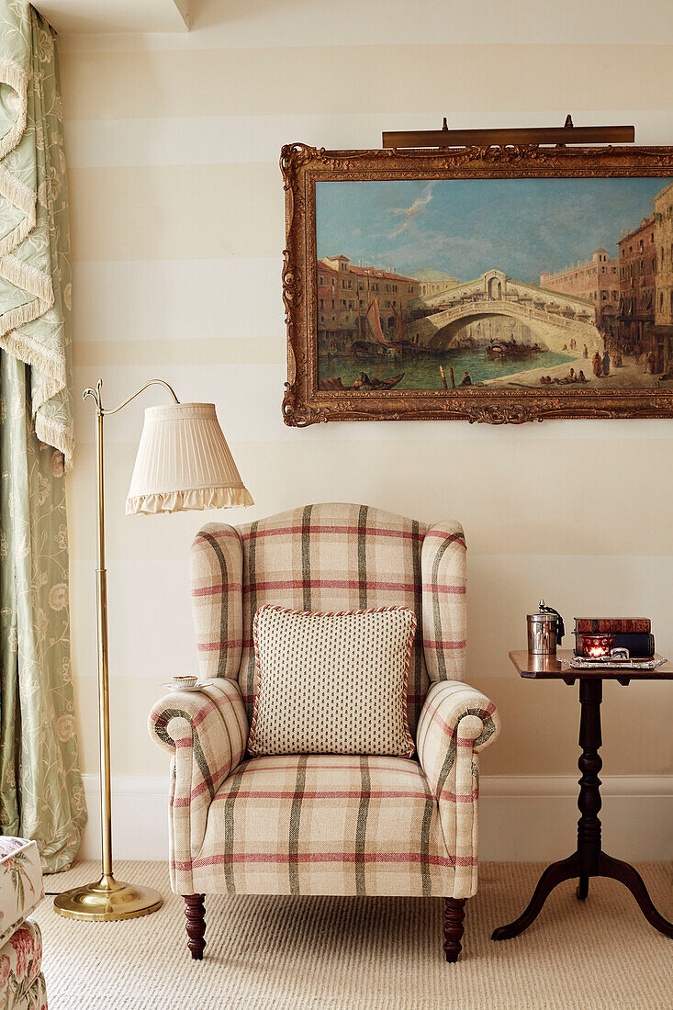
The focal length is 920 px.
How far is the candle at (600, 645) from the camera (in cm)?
244.9
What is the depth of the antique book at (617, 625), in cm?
246.6
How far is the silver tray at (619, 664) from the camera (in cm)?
237.3
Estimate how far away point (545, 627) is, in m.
2.512
